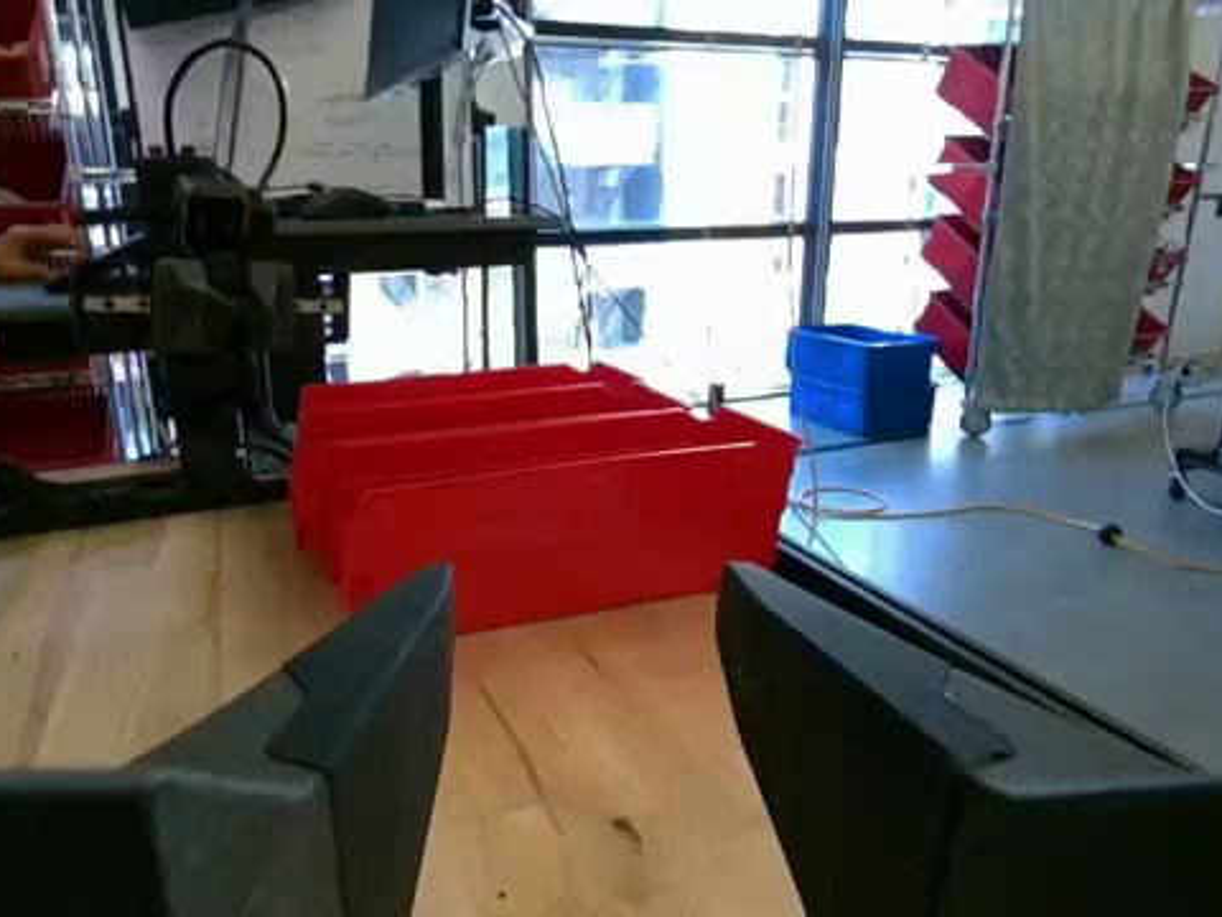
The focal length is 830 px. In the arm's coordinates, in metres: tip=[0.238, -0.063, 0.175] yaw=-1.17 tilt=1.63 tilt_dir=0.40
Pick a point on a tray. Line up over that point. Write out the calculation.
Tray: pixel (533, 485)
Going straight down, the gripper lands: below the image
Error right in the image ~ -0.004 m
Error up in the image ~ 0.325 m
Image right, in the arm's axes = (cos(yaw), sin(yaw)) = (cos(-1.17), sin(-1.17)) = (0.390, -0.921)
Image up, in the arm's axes = (-sin(yaw), cos(yaw)) = (0.921, 0.390)
Move = error right * image right + error up * image up = -0.004 * (0.390, -0.921) + 0.325 * (0.921, 0.390) = (0.298, 0.130) m
Target = tip + move = (0.238, -0.063) + (0.298, 0.130) = (0.536, 0.067) m
Length of the move = sqrt(0.298**2 + 0.130**2) = 0.325 m
Already lined up (within 0.02 m)? 0.325 >= 0.02, so no
